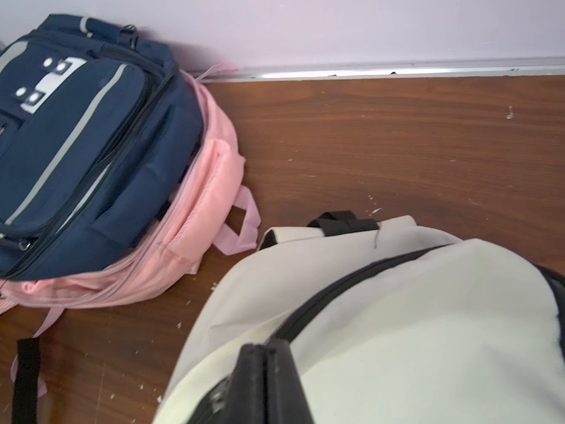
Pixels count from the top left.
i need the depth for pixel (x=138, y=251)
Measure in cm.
31.0 cm.
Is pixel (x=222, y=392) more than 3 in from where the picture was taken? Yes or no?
Yes.
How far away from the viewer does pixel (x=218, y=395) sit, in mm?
134 mm.
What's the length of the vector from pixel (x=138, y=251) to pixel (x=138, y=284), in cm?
3.6 cm.
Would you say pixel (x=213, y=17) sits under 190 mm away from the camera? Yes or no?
No.
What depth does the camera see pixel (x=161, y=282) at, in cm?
32.6 cm.
